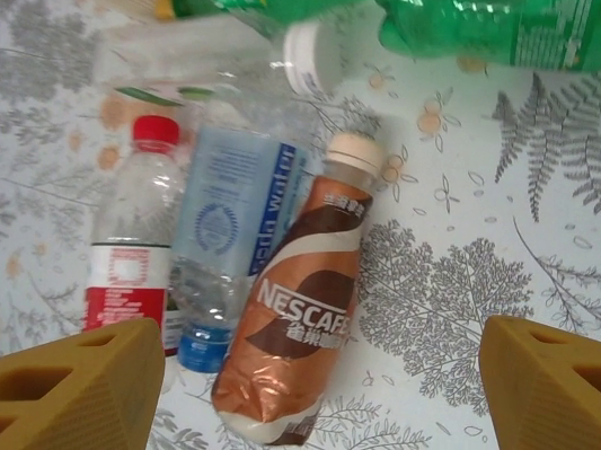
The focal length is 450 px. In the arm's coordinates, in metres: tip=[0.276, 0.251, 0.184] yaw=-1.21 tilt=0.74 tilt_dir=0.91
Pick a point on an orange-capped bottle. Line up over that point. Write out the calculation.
Orange-capped bottle: at (291, 334)
Spot straight below the gripper: (452, 281)
Error right in the picture ≈ -0.069 m
Error up in the picture ≈ -0.023 m
Picture right, in the arm's axes = (cos(yaw), sin(yaw)) = (cos(-1.21), sin(-1.21)) = (0.353, -0.936)
Picture up, in the arm's axes = (-sin(yaw), cos(yaw)) = (0.936, 0.353)
Move = error right × picture right + error up × picture up = -0.069 × (0.353, -0.936) + (-0.023) × (0.936, 0.353) = (-0.046, 0.056) m
Goal = tip + move = (0.276, 0.251) + (-0.046, 0.056) = (0.230, 0.307) m
Length of the move = √((-0.046)² + 0.056²) = 0.072 m
Lined up before the move (within 0.02 m)? 0.072 ≥ 0.02, so no
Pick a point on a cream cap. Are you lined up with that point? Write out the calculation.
Cream cap: at (348, 148)
Spot straight below the gripper: (452, 281)
Error right in the picture ≈ -0.047 m
Error up in the picture ≈ 0.072 m
Picture right, in the arm's axes = (cos(yaw), sin(yaw)) = (cos(-1.21), sin(-1.21)) = (0.353, -0.936)
Picture up, in the arm's axes = (-sin(yaw), cos(yaw)) = (0.936, 0.353)
Move = error right × picture right + error up × picture up = -0.047 × (0.353, -0.936) + 0.072 × (0.936, 0.353) = (0.051, 0.069) m
Goal = tip + move = (0.276, 0.251) + (0.051, 0.069) = (0.327, 0.320) m
Length of the move = √(0.051² + 0.069²) = 0.086 m
Lined up (within 0.02 m)? 0.086 ≥ 0.02, so no
